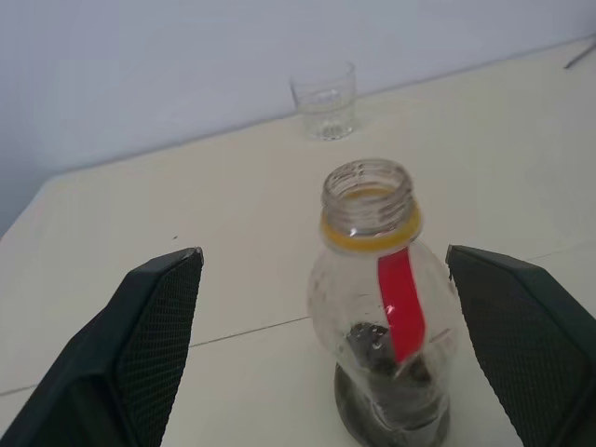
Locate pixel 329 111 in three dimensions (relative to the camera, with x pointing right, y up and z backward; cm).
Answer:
(4.0, 14.6, -46.8)

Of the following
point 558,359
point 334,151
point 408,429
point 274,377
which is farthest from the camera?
point 334,151

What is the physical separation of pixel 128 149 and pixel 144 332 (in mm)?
600

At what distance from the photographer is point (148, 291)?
0.230 ft

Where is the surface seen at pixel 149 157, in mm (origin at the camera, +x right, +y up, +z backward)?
(-236, 108, -584)

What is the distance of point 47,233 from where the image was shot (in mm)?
468

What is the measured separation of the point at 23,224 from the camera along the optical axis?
501 millimetres

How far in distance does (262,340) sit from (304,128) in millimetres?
341

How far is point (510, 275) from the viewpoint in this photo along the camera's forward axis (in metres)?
0.07

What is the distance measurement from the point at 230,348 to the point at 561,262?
0.24m

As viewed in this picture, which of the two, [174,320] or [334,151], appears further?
[334,151]

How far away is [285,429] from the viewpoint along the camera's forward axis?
0.21 meters

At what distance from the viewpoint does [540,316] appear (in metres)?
0.07

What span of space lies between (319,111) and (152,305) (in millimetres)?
443

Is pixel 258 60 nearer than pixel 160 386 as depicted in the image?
No

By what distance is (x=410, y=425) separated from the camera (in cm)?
16.9

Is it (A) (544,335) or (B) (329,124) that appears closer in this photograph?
(A) (544,335)

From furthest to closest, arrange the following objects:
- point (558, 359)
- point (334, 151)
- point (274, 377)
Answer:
point (334, 151) > point (274, 377) > point (558, 359)

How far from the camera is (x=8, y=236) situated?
0.49 meters

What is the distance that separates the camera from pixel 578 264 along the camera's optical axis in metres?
0.25

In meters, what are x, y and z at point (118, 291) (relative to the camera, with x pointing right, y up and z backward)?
(-0.035, -0.013, -0.072)
